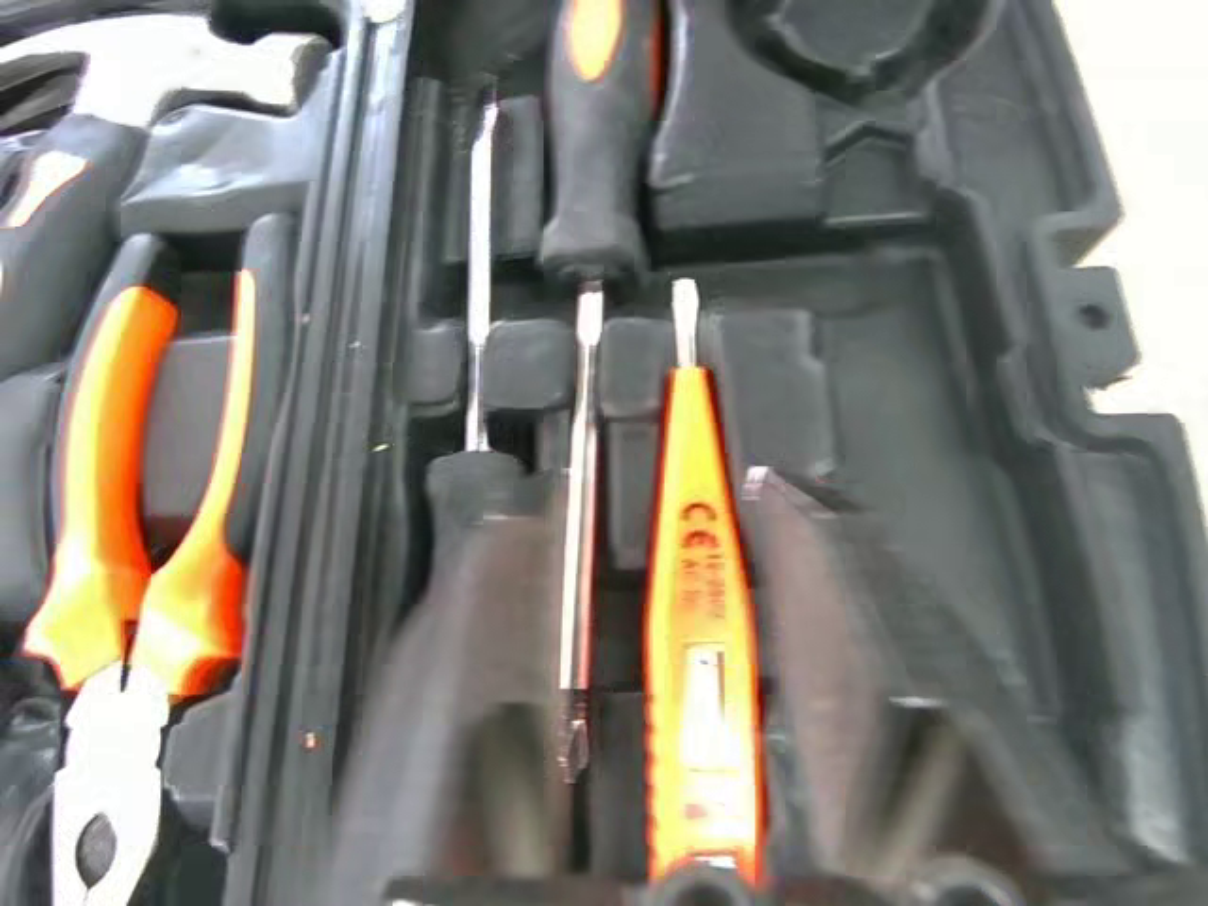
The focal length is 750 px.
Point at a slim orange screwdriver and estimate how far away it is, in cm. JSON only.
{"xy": [701, 623], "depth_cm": 12.2}
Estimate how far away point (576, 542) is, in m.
0.131
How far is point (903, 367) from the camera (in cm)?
14.6
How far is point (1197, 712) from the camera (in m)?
0.105
